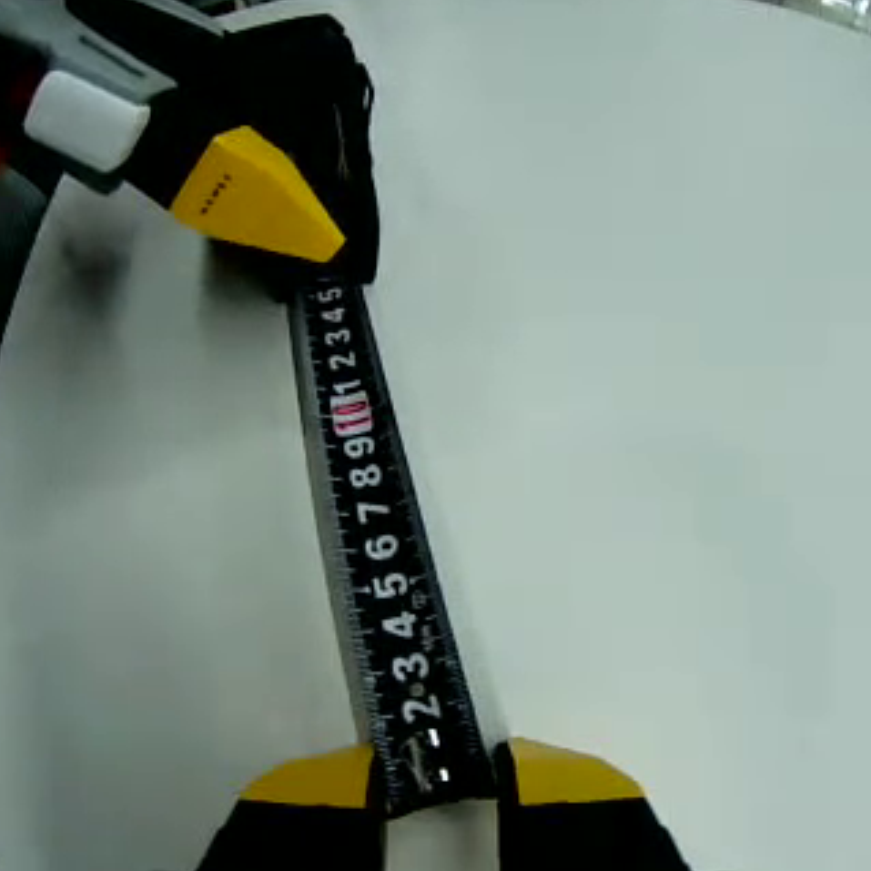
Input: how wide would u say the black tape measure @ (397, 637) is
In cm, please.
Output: The black tape measure @ (397, 637): about 2.4cm.
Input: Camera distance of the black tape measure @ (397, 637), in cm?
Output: I'd estimate 12.4cm.
